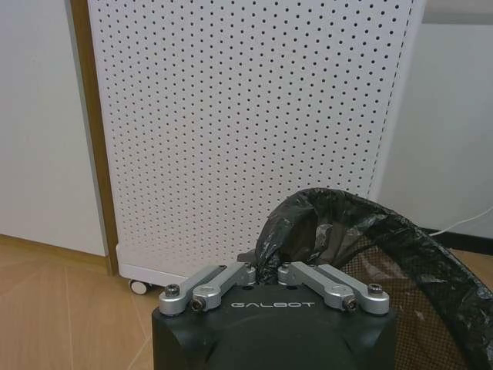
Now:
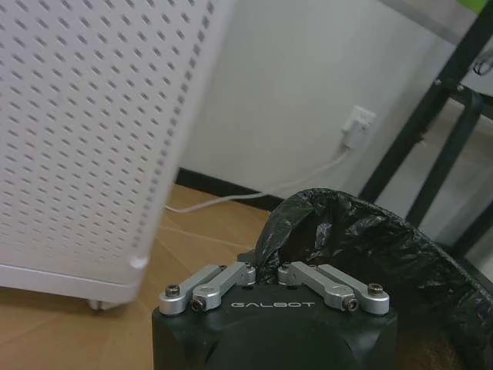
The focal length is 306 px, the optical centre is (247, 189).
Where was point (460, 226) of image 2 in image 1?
out of view
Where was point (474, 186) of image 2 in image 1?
out of view
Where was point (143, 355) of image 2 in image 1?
out of view
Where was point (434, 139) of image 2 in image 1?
out of view
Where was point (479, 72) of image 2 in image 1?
out of view
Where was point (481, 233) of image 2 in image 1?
out of view
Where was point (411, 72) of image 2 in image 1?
out of view
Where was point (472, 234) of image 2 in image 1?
out of view
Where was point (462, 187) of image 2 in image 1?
out of view
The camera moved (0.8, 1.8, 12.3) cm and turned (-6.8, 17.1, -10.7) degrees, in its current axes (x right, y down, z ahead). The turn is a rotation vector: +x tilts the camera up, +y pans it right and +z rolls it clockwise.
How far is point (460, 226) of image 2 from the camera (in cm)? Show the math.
Match in image 1: out of view, so can't triangulate
Depth: about 110.4 cm
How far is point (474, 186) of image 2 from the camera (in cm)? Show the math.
Match in image 1: out of view, so can't triangulate
Depth: about 103.3 cm
